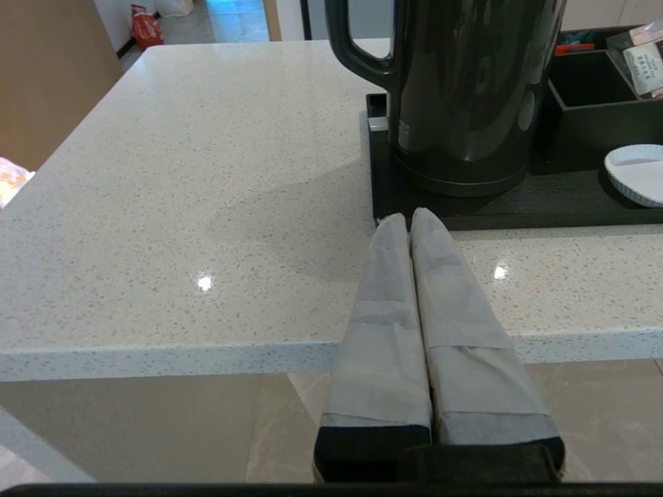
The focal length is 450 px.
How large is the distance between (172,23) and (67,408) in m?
3.44

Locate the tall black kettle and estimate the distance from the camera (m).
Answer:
[470,90], 0.333 m

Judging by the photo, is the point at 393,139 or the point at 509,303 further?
the point at 393,139

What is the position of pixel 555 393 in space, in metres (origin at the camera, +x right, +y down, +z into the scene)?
(0.590, 0.383, 1.128)

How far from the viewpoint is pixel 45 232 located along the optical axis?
439mm

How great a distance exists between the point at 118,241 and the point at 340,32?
0.27 m

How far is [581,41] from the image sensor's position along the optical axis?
17.81 inches

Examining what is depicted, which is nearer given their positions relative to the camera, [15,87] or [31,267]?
[31,267]

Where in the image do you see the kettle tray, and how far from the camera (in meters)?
(545, 208), 0.395 meters

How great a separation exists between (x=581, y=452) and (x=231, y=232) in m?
1.05

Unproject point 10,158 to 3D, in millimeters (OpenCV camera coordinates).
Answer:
(-904, -255, 1344)

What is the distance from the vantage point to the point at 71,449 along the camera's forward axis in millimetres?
463

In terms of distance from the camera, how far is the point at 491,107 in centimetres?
34.1

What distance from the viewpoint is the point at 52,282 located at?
390 mm

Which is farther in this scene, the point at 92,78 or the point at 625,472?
the point at 92,78

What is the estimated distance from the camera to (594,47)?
0.45 m

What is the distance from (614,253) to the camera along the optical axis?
0.36m

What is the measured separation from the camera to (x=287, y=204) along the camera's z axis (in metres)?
0.44

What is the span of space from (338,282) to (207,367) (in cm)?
11.8
